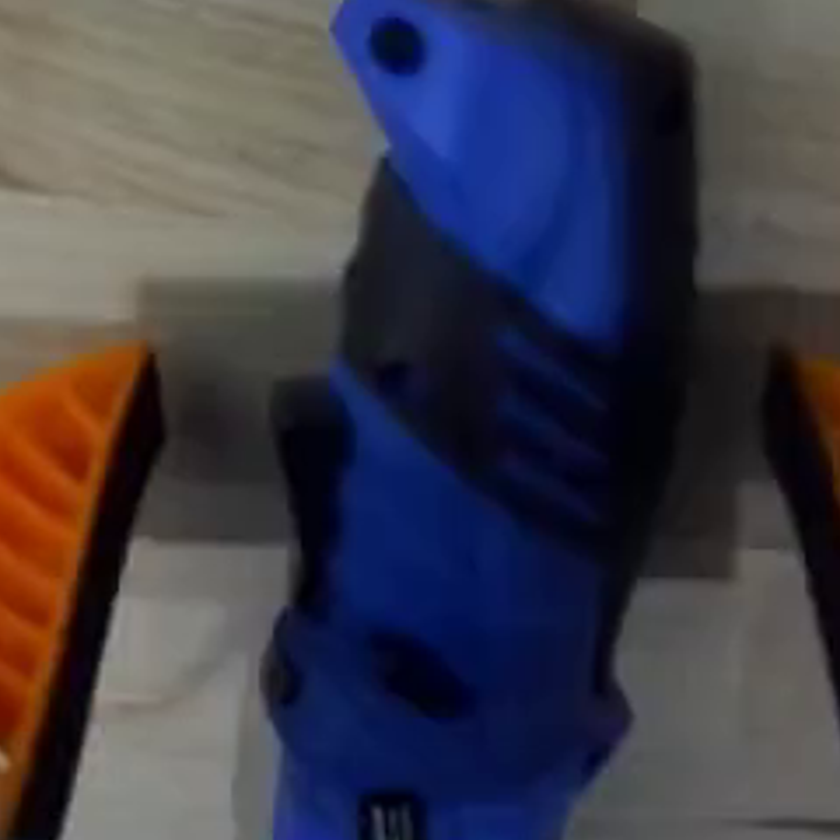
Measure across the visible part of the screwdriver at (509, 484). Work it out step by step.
Actual size ≈ 5.2 cm
Opposite edges: (282, 450), (656, 507)
Size in pixels = √((656 − 282)² + (507 − 450)²) = 378 px
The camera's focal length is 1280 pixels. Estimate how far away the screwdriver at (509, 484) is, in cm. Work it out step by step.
Distance = focal length × actual size / size in pixels = 1280 × 5.2 / 378 = 17.6 cm
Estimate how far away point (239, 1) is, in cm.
18.3
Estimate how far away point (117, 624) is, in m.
0.222
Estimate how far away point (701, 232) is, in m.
0.195
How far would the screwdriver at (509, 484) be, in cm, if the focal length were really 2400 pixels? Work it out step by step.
Distance = focal length × actual size / size in pixels = 2400 × 5.2 / 378 = 33.0 cm
